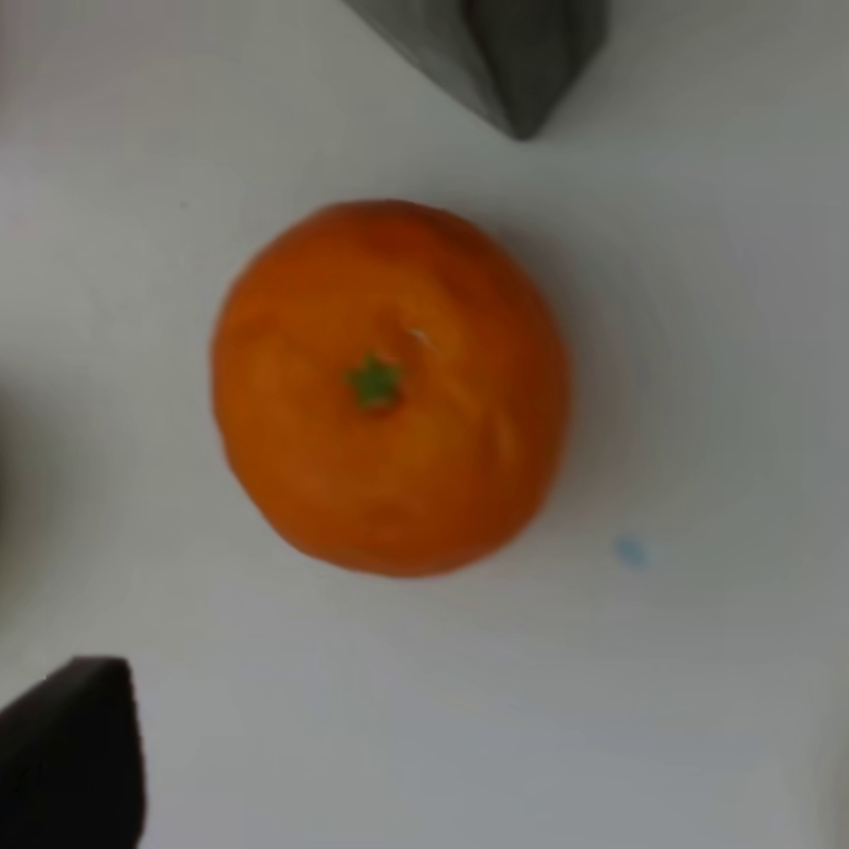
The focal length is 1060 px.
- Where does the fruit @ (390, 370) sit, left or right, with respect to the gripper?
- left
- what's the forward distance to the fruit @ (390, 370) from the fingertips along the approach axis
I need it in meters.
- 0.086 meters
